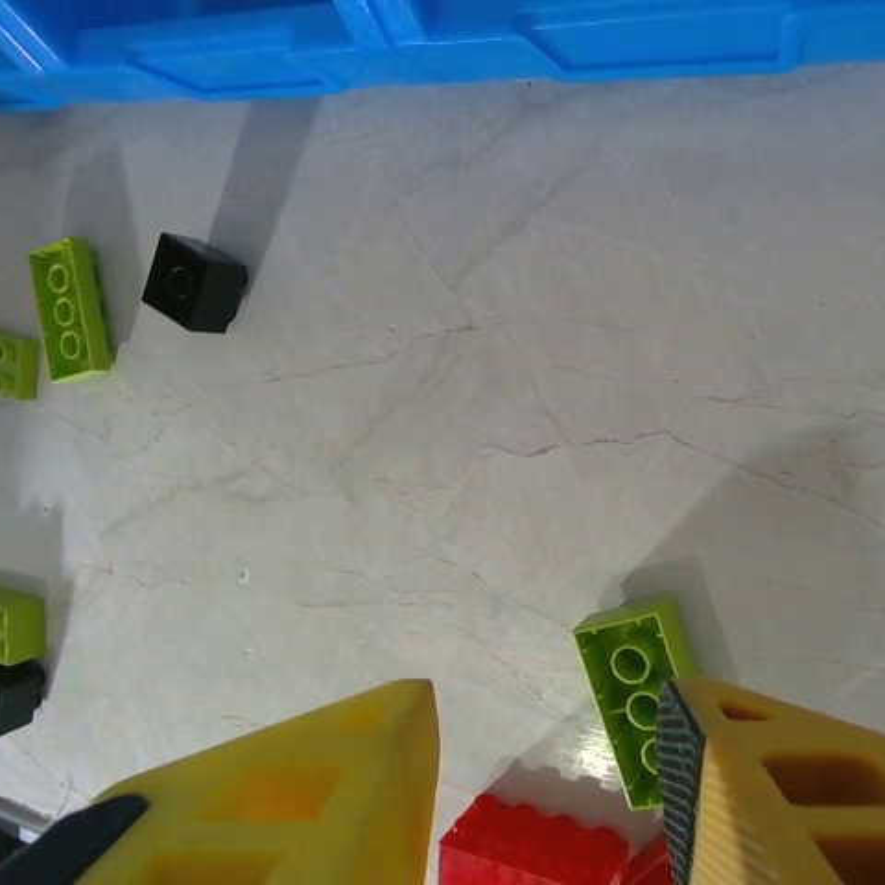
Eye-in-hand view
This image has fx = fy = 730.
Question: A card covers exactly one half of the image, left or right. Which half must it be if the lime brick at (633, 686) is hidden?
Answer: right

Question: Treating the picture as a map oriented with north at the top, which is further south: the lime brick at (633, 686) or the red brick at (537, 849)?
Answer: the red brick

